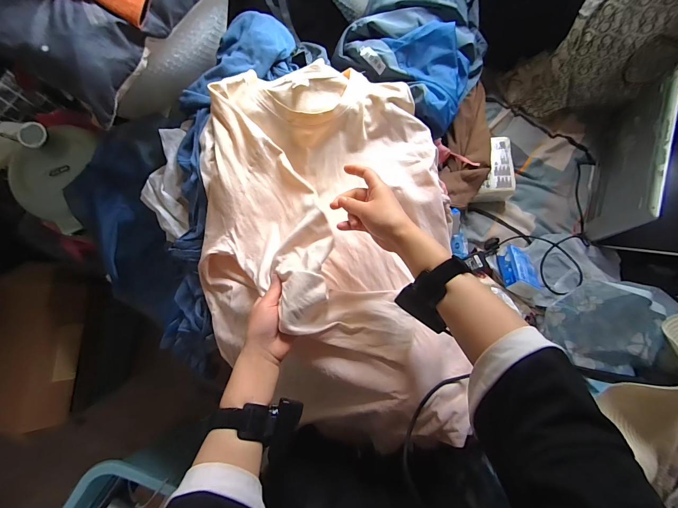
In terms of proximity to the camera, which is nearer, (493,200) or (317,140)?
(317,140)

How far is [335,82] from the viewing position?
19.84 inches

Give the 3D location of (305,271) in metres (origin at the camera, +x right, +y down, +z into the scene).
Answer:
(-0.043, 0.023, 0.404)

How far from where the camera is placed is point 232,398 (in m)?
0.353

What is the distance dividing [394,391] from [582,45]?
0.754 meters

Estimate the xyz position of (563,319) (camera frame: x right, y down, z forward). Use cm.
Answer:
(33.3, 9.7, 45.8)

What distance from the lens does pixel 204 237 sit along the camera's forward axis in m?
0.504

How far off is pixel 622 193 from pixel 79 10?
0.947m

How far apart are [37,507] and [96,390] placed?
62.0cm

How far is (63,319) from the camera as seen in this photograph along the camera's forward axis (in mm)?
790

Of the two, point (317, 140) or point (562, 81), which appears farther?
point (562, 81)

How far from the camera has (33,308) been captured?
78.1cm

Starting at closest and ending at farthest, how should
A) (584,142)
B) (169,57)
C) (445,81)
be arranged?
(169,57), (445,81), (584,142)

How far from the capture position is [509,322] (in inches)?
11.68

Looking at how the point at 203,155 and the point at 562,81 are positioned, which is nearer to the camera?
the point at 203,155

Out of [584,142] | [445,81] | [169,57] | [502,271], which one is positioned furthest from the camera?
[584,142]

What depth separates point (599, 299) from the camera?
434mm

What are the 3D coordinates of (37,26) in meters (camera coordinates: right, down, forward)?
(-0.352, -0.266, 0.360)

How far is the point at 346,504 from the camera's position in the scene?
0.411 meters

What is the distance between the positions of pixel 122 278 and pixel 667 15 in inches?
44.66

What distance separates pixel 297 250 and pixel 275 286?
2.34 inches

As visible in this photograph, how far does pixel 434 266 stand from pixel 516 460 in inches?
7.28

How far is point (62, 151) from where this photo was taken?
61.5cm
